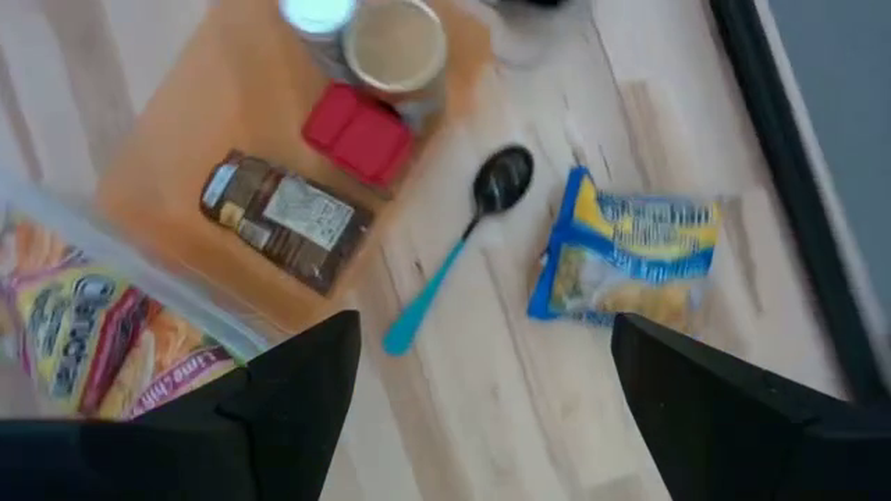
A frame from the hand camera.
With the gripper held still, would the brown packet seen at (286,216) need to move right to line up with it?
(A) Yes (B) No
Answer:
(A) Yes
Toward the blue-handled spoon seen at (467,238): must the brown packet seen at (286,216) shift left or right in the frame?
(A) right (B) left
Answer:
(A) right
